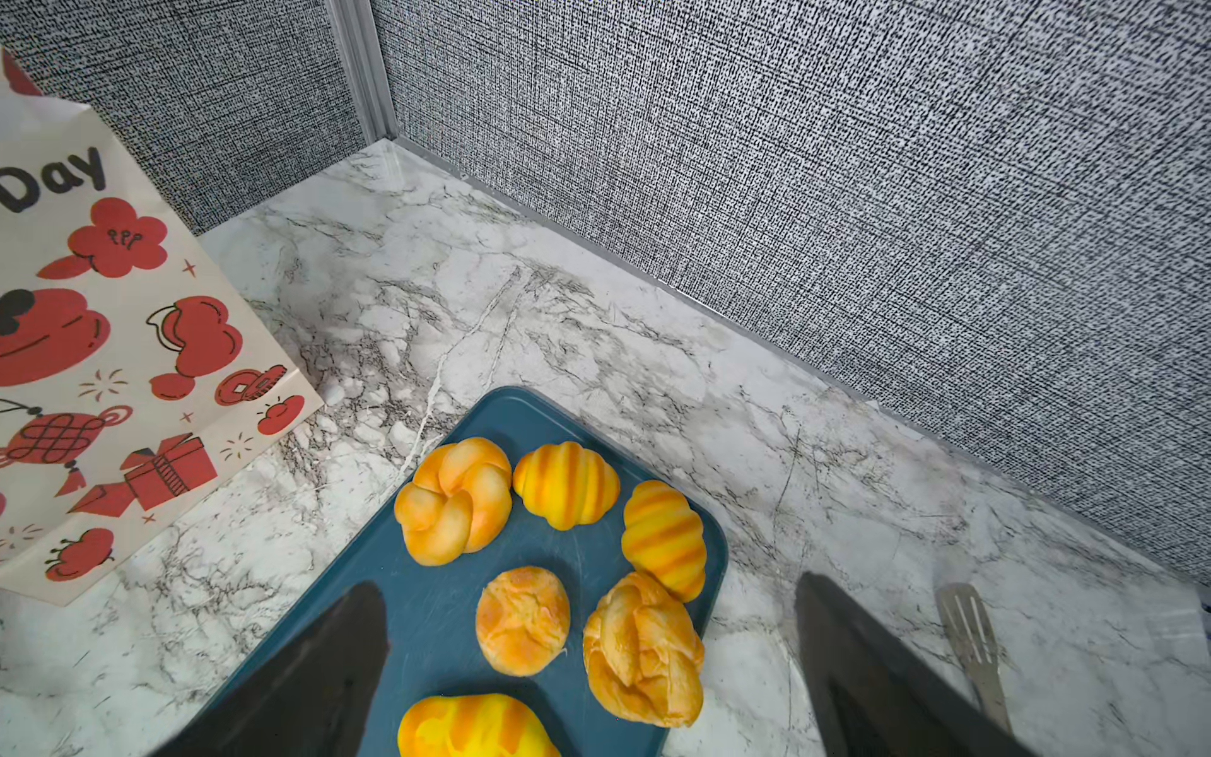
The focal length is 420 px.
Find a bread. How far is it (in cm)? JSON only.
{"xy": [523, 616], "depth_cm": 30.0}
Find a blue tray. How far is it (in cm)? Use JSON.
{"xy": [435, 660], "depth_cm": 31.1}
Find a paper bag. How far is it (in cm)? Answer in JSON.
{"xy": [153, 387], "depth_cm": 27.1}
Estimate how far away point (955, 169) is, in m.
0.361
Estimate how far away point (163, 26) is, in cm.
43.3
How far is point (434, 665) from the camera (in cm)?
30.9
